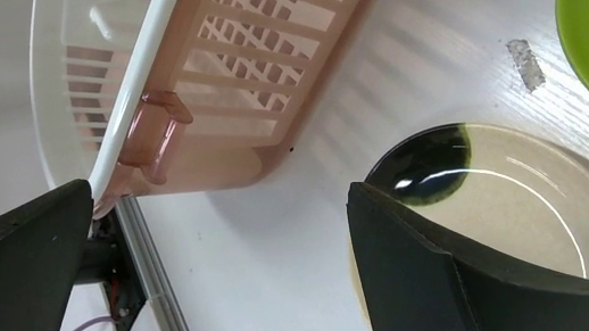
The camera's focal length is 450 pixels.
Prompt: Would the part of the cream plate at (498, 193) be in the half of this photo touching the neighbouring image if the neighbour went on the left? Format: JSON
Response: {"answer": "no"}

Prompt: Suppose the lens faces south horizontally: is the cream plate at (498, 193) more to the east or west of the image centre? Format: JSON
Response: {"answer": "west"}

